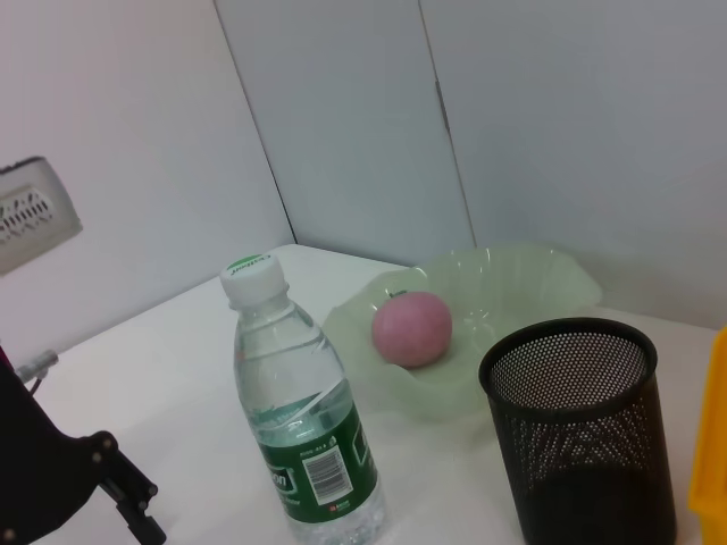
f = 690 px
Input: As seen in the photo, which lies farther from the camera: the spot at (705, 233) or the spot at (347, 290)?
Output: The spot at (347, 290).
Input: Tell me the distance from the viewpoint to the spot at (265, 260).
Output: 359 millimeters.
Input: Along the viewing direction, how far away is the spot at (616, 243)?
Output: 537 millimeters.
Input: Verify: the spot at (289, 478) has smaller depth from the camera than the spot at (693, 508).
Output: No.
Input: Quick one: depth of the spot at (377, 376)?
Output: 491 millimeters.
Input: Estimate, in the real 3D scene, the distance from the spot at (289, 478) to the spot at (693, 508).
Output: 201 millimeters.
